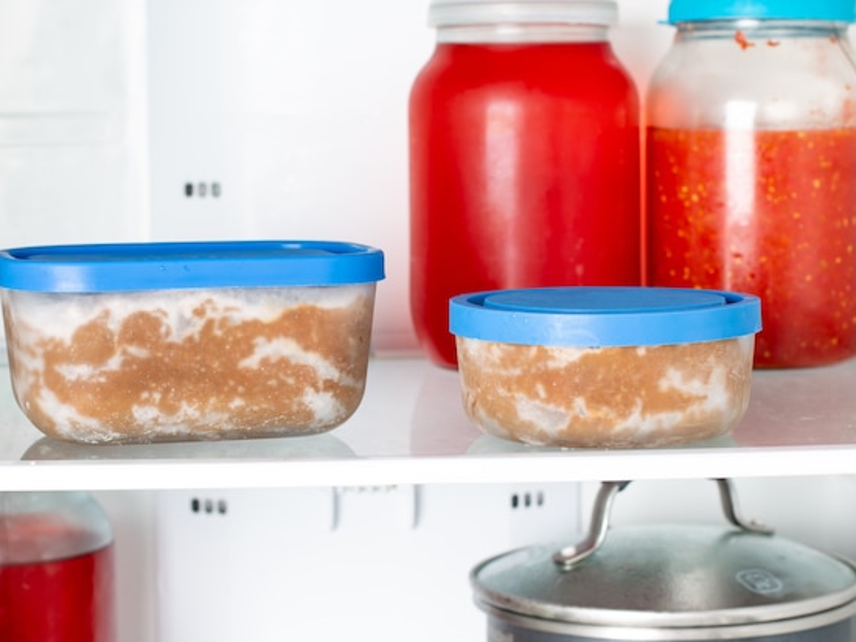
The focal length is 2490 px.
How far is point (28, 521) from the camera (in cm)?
126.1
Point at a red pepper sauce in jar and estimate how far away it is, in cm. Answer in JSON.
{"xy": [519, 174], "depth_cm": 122.4}
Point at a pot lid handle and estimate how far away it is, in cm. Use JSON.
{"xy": [606, 513], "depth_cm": 121.3}
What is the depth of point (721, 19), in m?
1.218
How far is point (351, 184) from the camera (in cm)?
132.1
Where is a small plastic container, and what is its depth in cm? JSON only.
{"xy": [188, 338], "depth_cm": 105.9}
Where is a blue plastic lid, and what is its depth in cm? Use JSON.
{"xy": [185, 266], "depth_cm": 105.3}
